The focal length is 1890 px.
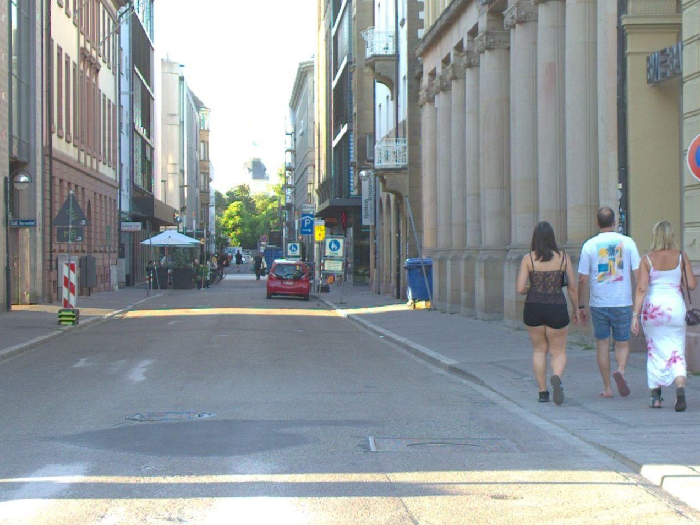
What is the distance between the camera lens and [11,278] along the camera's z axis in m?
47.0

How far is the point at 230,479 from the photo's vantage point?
12.0 meters

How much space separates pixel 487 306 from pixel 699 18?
59.3ft

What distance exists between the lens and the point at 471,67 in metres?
45.4

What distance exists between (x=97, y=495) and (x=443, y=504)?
2052mm

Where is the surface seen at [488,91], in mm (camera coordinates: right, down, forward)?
(3132, -3835, 42544)

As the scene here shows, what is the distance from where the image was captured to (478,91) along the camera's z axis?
1792 inches

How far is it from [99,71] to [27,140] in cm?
2025

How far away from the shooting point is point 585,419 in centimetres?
1633

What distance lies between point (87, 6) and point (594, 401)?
51.4 meters

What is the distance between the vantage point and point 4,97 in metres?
45.4

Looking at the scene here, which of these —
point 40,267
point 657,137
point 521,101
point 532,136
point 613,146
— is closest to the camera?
point 657,137

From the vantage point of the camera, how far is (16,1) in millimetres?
47846

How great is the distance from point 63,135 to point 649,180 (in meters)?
36.2

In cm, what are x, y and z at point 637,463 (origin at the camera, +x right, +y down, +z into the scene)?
(196, 136, 1295)

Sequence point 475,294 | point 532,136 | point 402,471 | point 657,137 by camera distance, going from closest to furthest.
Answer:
1. point 402,471
2. point 657,137
3. point 532,136
4. point 475,294

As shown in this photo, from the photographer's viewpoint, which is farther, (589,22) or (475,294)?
(475,294)

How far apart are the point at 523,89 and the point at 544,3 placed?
4.68 m

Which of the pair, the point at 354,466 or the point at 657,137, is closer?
the point at 354,466

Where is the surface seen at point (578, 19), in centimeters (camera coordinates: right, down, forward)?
(380, -402, 3146)

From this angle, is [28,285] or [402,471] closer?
[402,471]

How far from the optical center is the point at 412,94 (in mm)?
65261

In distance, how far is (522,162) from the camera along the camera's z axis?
38.8 m
